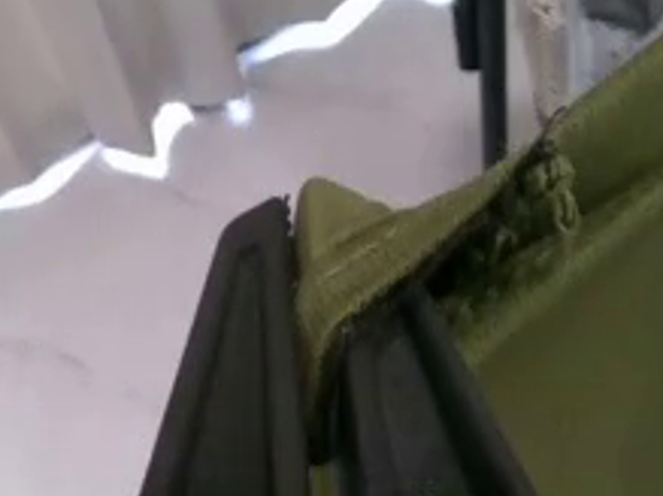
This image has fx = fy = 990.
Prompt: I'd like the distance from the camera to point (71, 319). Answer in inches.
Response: 53.8 inches.

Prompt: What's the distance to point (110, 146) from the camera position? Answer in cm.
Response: 155.9 centimetres.

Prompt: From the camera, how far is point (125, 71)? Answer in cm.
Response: 145.5 centimetres.

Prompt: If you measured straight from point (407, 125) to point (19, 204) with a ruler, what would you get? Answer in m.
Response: 0.626 metres.

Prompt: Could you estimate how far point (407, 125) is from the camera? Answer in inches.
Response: 60.7 inches.

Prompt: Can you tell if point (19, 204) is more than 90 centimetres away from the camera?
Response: Yes.

